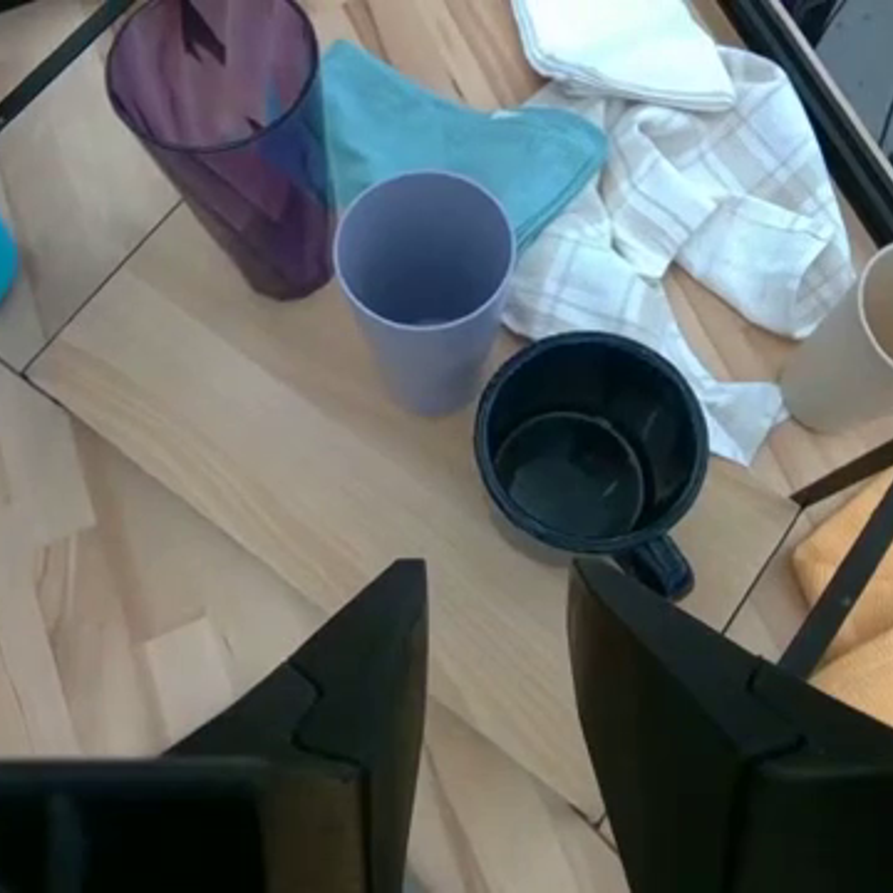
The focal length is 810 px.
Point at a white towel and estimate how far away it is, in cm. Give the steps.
Position in the image: (623, 48)
Edges: (527, 55), (715, 55)
Size in pixels = 715 − 527 = 188 px
Physical size ≈ 12.5 cm
Depth = focal length × physical size / size in pixels = 810 × 12.5 / 188 = 53.9 cm
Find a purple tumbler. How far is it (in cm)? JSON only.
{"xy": [217, 97], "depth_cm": 39.2}
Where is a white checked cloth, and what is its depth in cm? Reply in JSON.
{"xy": [713, 197], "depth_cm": 52.6}
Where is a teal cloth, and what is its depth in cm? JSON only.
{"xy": [529, 150], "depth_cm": 48.7}
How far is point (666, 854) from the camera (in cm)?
7.7
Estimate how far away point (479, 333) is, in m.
0.35
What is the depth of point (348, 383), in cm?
46.0
